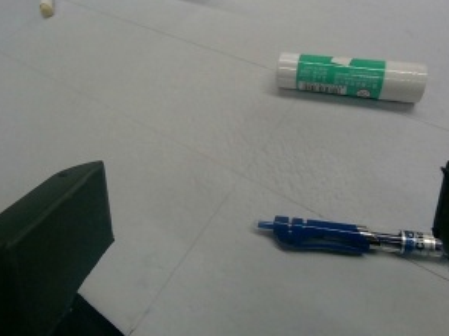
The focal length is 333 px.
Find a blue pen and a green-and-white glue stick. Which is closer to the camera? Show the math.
Blue pen: at (323, 234), depth ≈ 18.0 cm
Green-and-white glue stick: at (352, 77), depth ≈ 22.3 cm
Compare the depths: 18.0 < 22.3
Closer: blue pen
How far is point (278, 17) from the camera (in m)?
0.30
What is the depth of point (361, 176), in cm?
20.5
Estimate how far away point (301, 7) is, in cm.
30.7
